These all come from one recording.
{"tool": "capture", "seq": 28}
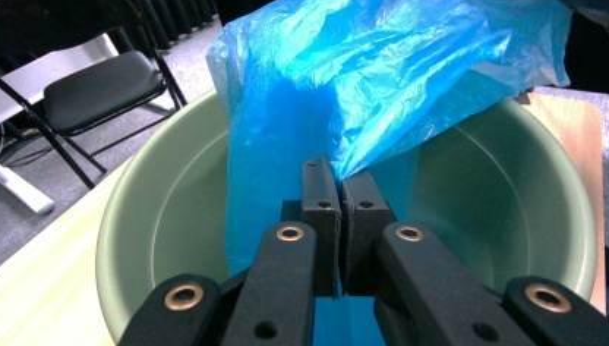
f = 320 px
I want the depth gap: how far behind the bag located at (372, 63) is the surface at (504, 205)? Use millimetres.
49 mm

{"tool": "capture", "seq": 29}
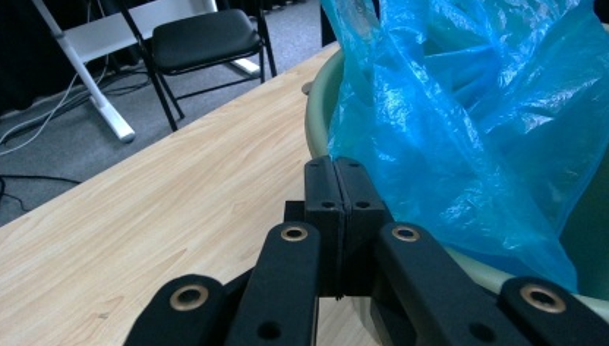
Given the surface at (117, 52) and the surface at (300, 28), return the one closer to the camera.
the surface at (117, 52)

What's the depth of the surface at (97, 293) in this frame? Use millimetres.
309 mm

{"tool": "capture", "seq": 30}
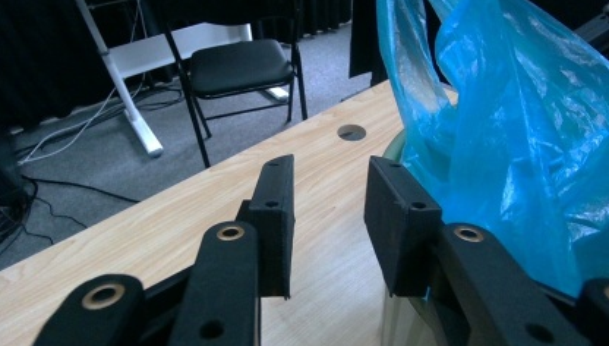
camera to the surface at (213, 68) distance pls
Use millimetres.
1175 mm

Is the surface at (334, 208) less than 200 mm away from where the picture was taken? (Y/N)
N

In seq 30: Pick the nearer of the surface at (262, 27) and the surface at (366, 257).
the surface at (366, 257)

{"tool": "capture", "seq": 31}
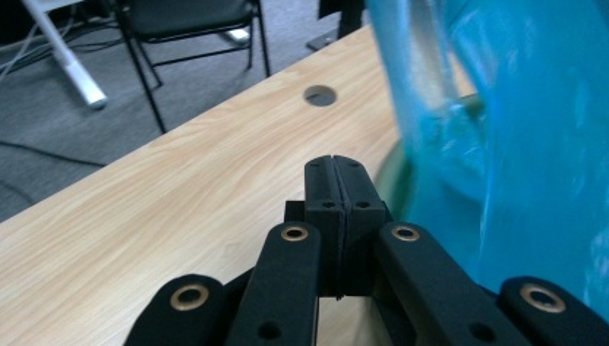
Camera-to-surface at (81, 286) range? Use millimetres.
296 mm

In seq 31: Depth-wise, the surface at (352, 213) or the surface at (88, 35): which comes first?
the surface at (352, 213)

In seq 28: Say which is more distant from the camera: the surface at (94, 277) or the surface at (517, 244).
the surface at (94, 277)

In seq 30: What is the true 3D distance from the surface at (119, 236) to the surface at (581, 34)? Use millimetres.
507 mm

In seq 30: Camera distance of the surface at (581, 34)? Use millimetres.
227 mm

